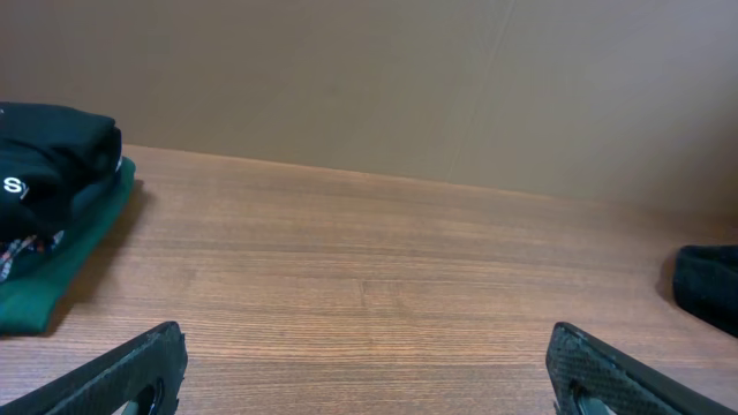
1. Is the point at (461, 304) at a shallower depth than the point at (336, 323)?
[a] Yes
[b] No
[b]
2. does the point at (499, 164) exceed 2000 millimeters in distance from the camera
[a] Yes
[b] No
[b]
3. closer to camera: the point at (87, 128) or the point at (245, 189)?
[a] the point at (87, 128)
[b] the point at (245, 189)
[a]
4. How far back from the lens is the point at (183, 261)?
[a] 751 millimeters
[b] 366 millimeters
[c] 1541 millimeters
[b]
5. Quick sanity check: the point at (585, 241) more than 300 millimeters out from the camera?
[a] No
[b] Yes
[b]
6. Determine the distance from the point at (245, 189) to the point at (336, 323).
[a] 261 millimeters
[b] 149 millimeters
[a]
